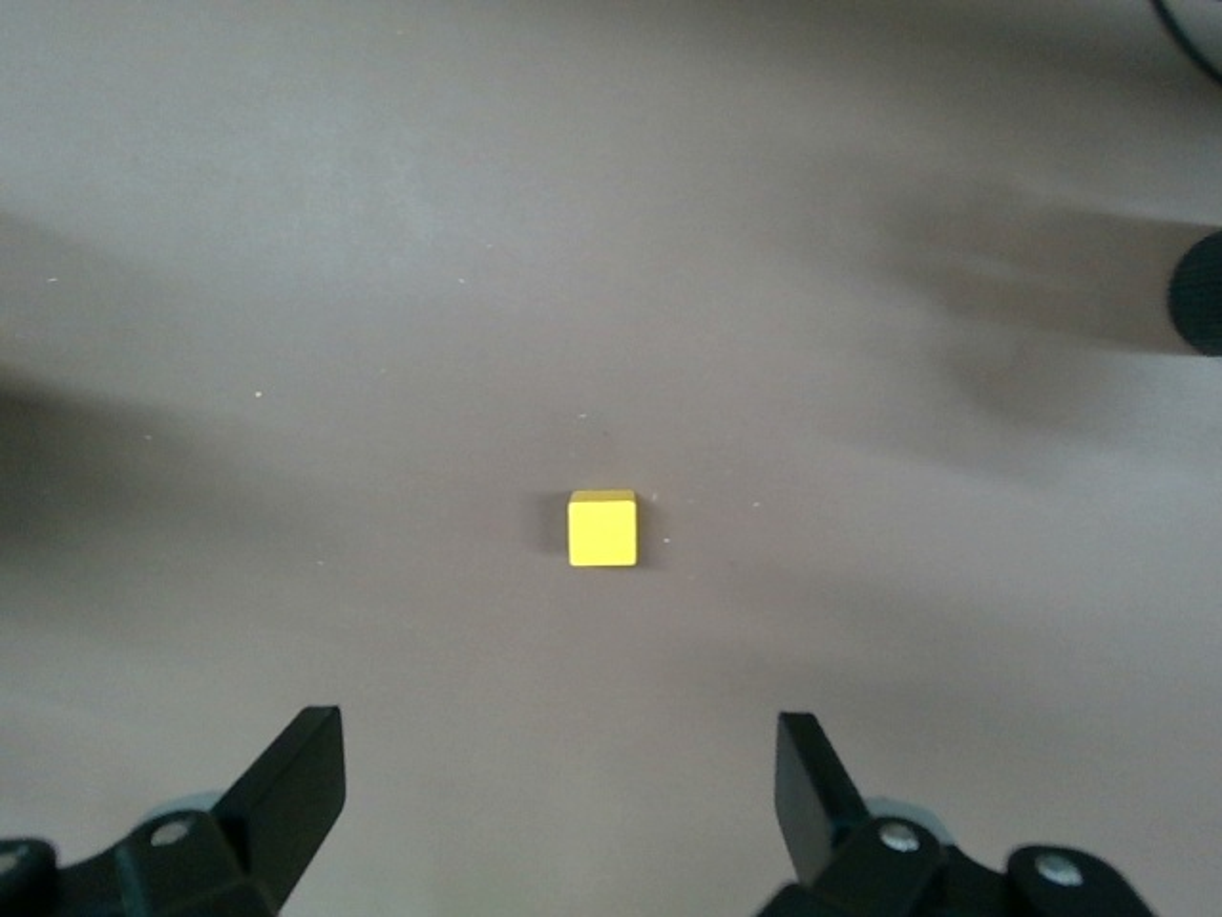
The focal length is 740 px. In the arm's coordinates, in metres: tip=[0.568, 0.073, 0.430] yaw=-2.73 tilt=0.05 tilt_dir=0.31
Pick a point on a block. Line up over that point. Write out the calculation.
Block: at (600, 516)
Spot straight below the gripper: (626, 475)
Offset right in the picture ≈ -0.018 m
Offset up in the picture ≈ -0.025 m
Picture right, in the arm's axes = (cos(yaw), sin(yaw)) = (cos(-2.73), sin(-2.73)) = (-0.916, -0.400)
Picture up, in the arm's axes = (-sin(yaw), cos(yaw)) = (0.400, -0.916)
Move = offset right × picture right + offset up × picture up = -0.018 × (-0.916, -0.400) + (-0.025) × (0.400, -0.916) = (0.006, 0.030) m
Target = tip + move = (0.568, 0.073) + (0.006, 0.030) = (0.574, 0.103) m
Distance to move = √(0.006² + 0.030²) = 0.031 m
Lined up before moving (within 0.02 m)? 0.031 ≥ 0.02, so no
